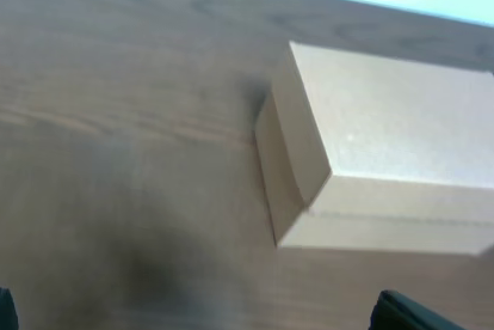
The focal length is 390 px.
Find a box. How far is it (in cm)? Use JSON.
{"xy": [411, 163], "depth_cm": 24.9}
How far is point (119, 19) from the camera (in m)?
0.460
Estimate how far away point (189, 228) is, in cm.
30.5
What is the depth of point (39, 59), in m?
0.391
